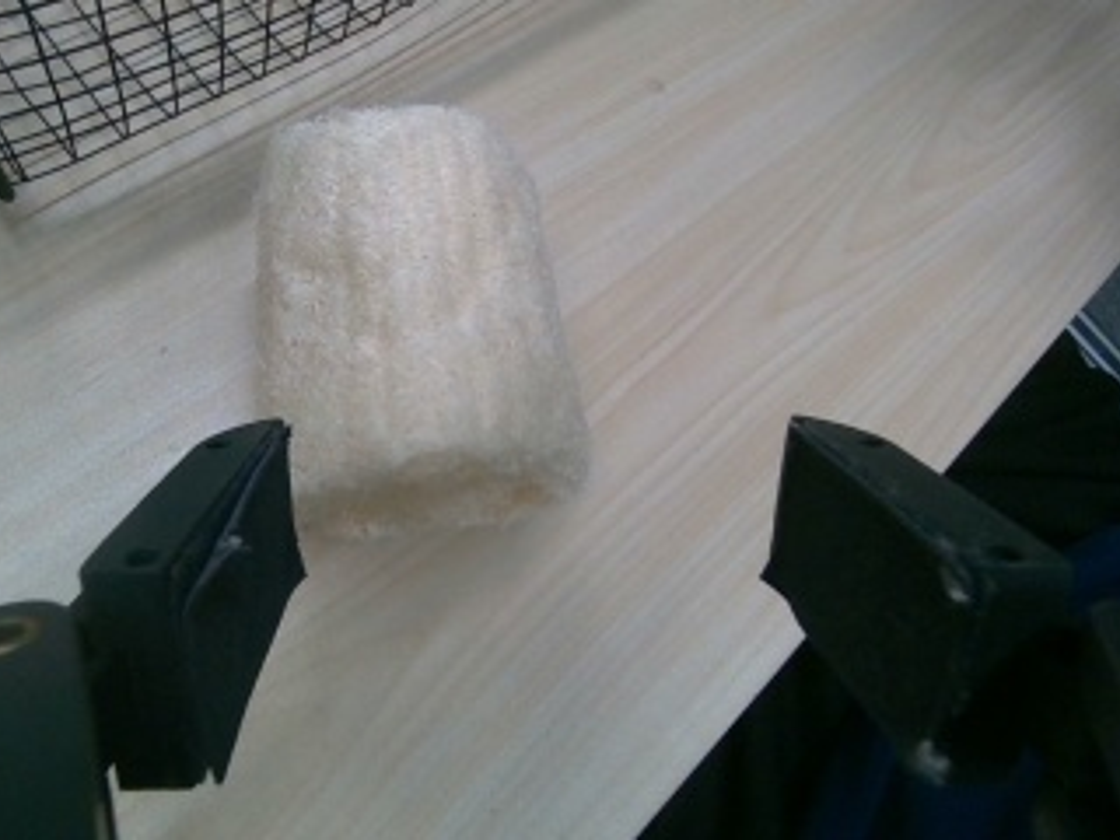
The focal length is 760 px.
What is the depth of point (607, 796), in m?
0.180
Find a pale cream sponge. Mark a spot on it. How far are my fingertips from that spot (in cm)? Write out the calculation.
Where the fingertips would meet: at (527, 470), depth ≈ 11.4 cm
Pale cream sponge: at (418, 376), depth ≈ 12.8 cm
Ahead = object depth - fingertip depth = 12.8 - 11.4 = 1.4 cm
Right of the fingertips ≈ -1.7 cm
Down from the fingertips ≈ -1.5 cm
Total distance = √(ahead² + right² + down²) = √(1.4² + (-1.7)² + (-1.5)²) = 2.7 cm
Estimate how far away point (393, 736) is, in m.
0.172
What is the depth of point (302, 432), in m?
0.133
